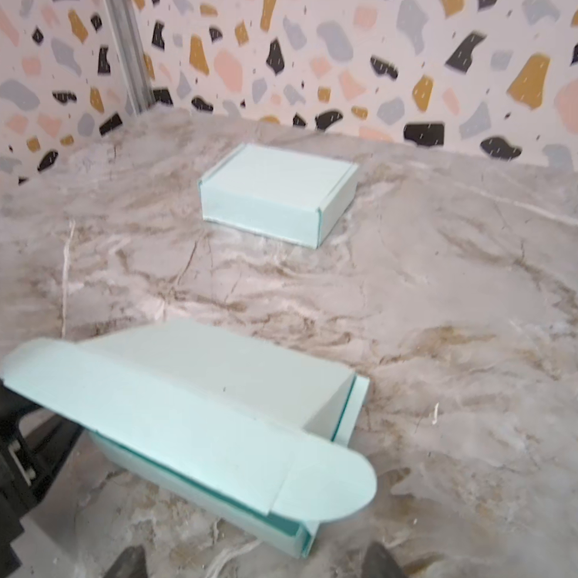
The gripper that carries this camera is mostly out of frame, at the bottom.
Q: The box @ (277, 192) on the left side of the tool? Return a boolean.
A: false
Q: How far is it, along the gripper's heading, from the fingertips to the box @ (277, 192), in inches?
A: About 15.0 in, forward only.
